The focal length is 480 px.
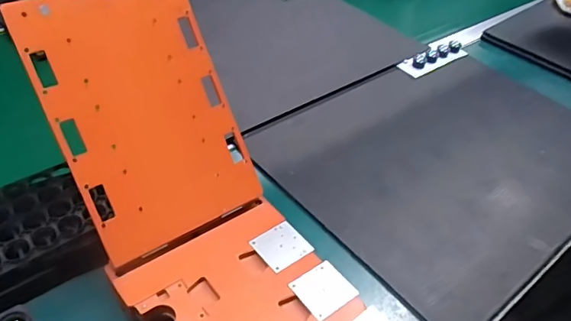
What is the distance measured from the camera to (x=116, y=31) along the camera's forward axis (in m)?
0.426

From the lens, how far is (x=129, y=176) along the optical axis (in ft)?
1.385

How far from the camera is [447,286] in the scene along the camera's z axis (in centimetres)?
47.8

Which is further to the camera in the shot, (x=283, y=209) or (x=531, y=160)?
(x=531, y=160)

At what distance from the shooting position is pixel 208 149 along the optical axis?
1.516 ft

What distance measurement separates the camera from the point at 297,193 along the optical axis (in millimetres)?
551

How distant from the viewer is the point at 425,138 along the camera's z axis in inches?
25.17

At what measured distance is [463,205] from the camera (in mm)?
552

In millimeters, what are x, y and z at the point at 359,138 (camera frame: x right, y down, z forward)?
(98, -29, 636)

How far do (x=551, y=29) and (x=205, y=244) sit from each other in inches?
31.12

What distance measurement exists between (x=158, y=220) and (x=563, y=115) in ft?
1.977

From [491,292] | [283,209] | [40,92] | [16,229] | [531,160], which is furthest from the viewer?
[531,160]

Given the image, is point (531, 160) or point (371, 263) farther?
point (531, 160)

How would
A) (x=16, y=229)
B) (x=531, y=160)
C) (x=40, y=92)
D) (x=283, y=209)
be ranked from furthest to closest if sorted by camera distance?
(x=531, y=160) > (x=283, y=209) > (x=16, y=229) > (x=40, y=92)

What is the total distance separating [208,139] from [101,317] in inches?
7.49

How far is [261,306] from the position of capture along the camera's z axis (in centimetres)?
41.0

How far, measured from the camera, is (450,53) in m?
0.824

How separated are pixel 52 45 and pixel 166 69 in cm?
9.7

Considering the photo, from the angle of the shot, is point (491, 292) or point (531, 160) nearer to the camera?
point (491, 292)

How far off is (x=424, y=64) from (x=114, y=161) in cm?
55.3

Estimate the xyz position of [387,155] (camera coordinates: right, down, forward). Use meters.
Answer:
(0.130, -0.006, 0.611)

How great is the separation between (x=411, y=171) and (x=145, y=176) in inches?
12.69

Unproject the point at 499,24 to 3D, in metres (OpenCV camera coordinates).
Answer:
(0.447, -0.284, 1.000)
